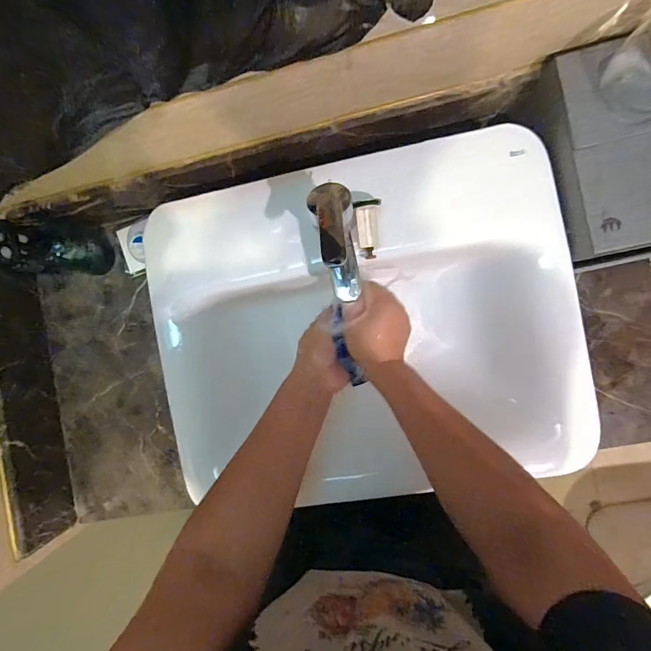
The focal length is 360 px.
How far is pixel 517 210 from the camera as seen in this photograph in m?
0.465

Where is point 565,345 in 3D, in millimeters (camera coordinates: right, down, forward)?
(293, 25, 452)

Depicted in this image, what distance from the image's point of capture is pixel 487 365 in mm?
521

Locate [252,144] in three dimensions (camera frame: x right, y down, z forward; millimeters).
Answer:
(-96, -238, 479)

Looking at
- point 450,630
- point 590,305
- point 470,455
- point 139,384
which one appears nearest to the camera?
point 450,630

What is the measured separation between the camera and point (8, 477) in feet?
1.720

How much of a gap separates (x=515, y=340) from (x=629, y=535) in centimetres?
114.0

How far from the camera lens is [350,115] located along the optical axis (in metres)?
0.464

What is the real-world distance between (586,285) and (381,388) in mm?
363

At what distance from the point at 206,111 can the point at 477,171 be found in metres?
0.334

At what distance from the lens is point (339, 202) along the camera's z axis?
35.7cm

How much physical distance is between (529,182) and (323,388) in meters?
0.355

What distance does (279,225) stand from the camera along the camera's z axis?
0.481 metres

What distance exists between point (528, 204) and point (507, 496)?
0.343 m

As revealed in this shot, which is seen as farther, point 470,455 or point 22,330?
point 22,330

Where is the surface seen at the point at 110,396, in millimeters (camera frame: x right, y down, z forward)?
(-366, 121, 611)

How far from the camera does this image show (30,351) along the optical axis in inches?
22.79

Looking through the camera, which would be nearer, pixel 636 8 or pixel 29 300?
pixel 636 8

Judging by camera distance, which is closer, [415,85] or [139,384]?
[415,85]

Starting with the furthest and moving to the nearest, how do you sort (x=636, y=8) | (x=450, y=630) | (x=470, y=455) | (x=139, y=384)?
(x=139, y=384) → (x=636, y=8) → (x=470, y=455) → (x=450, y=630)

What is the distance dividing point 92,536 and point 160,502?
12.2 centimetres

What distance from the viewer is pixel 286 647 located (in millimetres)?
233

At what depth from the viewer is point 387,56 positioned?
14.90 inches
